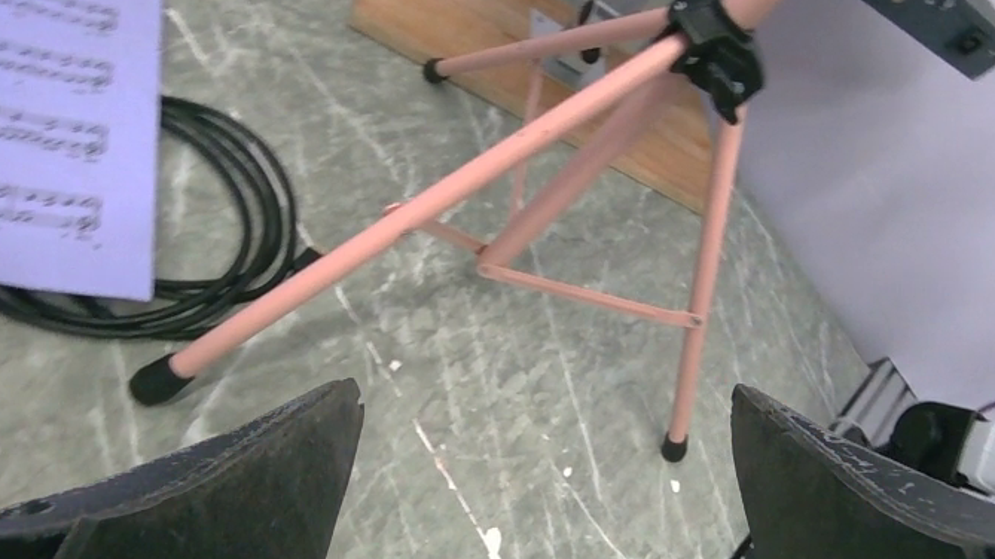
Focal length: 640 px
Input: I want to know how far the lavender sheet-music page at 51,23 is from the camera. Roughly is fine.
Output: 366 mm.
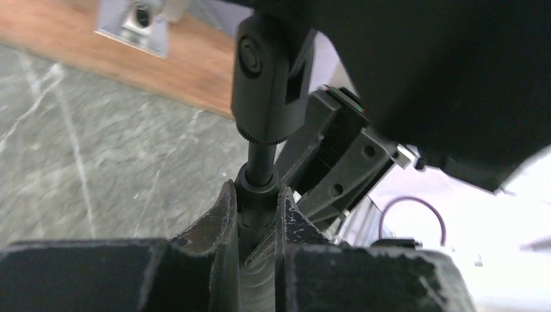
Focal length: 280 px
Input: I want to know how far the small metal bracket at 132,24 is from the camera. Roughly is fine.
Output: 405 mm.
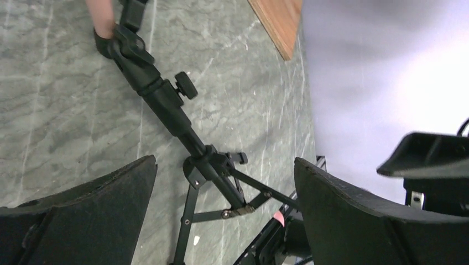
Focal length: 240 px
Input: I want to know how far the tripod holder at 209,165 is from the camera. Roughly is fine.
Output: 201 mm.
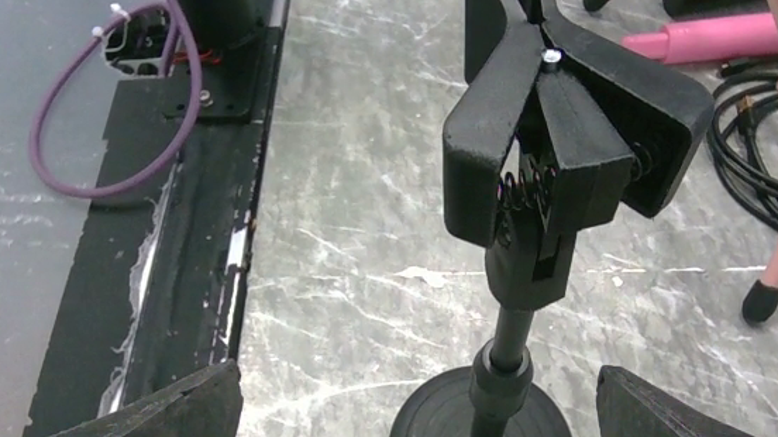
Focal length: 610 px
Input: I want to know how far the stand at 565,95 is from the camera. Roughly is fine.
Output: 116 mm.
